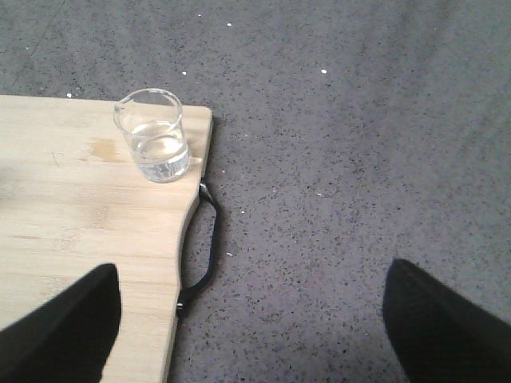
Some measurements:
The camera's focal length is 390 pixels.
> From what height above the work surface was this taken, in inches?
11.1
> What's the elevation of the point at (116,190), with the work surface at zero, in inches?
0.7
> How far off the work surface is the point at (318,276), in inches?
0.0
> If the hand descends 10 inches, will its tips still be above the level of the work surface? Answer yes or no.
No
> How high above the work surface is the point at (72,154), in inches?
0.7
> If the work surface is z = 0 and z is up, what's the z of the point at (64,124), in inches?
0.7
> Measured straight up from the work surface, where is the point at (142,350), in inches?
0.7
